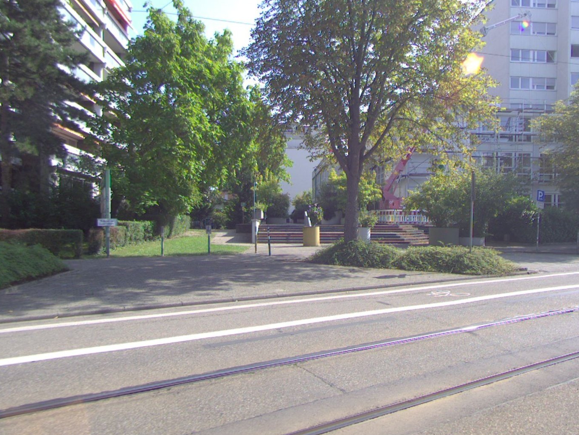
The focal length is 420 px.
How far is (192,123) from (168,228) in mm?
7016

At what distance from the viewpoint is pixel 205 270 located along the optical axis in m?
11.2

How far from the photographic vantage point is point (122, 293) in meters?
8.22

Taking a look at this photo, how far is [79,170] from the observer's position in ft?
65.3

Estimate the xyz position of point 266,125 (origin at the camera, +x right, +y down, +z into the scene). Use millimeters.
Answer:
(-825, -3226, 15332)

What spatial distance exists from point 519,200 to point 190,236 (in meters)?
18.5

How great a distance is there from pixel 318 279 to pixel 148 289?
392 cm

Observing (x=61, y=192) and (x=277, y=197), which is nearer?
(x=61, y=192)

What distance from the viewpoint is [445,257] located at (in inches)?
501

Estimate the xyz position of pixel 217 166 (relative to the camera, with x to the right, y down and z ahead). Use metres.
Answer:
(-3.91, -2.67, 23.06)

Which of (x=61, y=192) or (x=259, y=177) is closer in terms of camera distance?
(x=61, y=192)

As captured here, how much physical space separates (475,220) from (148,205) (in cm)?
1866

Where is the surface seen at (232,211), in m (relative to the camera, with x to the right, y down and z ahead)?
(-5.08, -0.50, 37.59)

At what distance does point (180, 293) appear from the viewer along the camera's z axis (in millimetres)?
8327

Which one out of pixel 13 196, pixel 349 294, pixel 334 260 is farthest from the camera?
pixel 13 196

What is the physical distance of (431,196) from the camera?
22978 millimetres

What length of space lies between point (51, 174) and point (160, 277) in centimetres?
1315

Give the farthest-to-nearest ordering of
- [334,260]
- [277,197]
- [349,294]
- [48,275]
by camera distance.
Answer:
[277,197], [334,260], [48,275], [349,294]

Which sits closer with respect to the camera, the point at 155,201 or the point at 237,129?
the point at 237,129

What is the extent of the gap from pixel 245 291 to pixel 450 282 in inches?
195

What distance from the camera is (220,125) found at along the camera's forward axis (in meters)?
22.1

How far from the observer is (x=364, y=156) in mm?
14570

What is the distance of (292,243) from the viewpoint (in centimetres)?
2068
